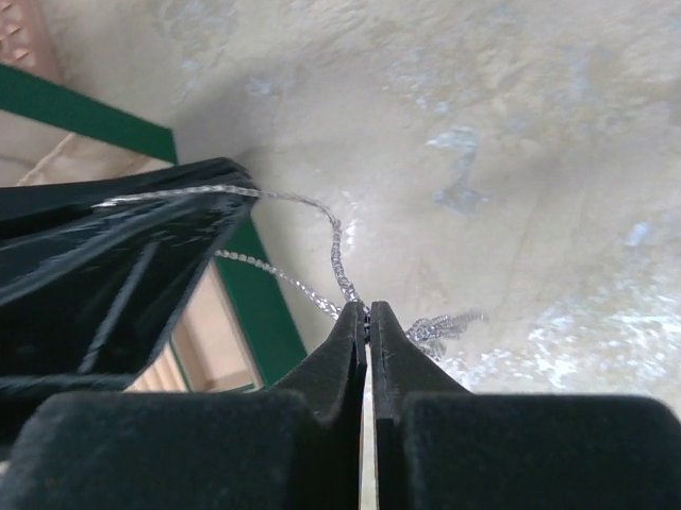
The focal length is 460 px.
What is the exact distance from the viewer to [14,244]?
0.124 m

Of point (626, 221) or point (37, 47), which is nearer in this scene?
point (626, 221)

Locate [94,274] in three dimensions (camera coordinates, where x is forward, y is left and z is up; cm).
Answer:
(14.1, 7.2, -0.6)

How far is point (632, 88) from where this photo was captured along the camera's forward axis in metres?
0.254

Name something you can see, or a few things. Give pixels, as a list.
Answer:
- silvery chain (336, 247)

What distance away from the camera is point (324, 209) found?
1.143 feet

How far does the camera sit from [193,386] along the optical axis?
0.363m

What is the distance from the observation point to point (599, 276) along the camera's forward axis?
276 millimetres

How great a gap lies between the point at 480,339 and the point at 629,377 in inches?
3.74

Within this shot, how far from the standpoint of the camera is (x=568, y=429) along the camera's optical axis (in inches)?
1.21

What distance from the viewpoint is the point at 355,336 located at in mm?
109

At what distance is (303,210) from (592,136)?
20.5 cm

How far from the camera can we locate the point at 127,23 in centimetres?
40.8

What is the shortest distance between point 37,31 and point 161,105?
15.1 cm

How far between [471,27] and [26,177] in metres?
0.312

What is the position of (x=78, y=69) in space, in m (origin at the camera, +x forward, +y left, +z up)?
(0.441, 0.240, 0.170)

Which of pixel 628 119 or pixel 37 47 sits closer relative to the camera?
pixel 628 119

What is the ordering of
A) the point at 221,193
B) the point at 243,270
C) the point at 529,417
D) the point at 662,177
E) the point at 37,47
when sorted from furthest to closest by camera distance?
the point at 37,47 > the point at 243,270 > the point at 662,177 > the point at 221,193 > the point at 529,417
